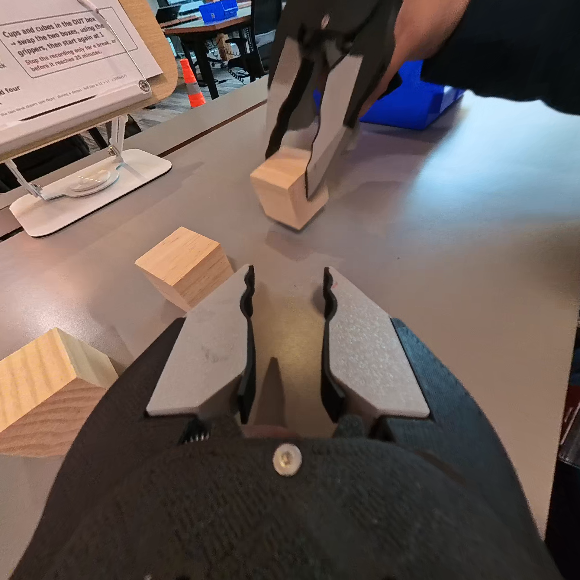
In terms of distance to the camera, between the surface at (577, 544) and the surface at (579, 173) the larger belongs to the surface at (579, 173).
When the surface at (311, 22) and the surface at (233, 324) are compared by distance to the camera, the closer is the surface at (233, 324).
When the surface at (141, 200) and the surface at (0, 301) are compared by camera distance, the farther is the surface at (141, 200).
The straight-line distance between the surface at (579, 173) and the surface at (577, 544) is 347 mm.
The real-world distance between the surface at (0, 301) and the surface at (311, 22) is approximately 395 mm.
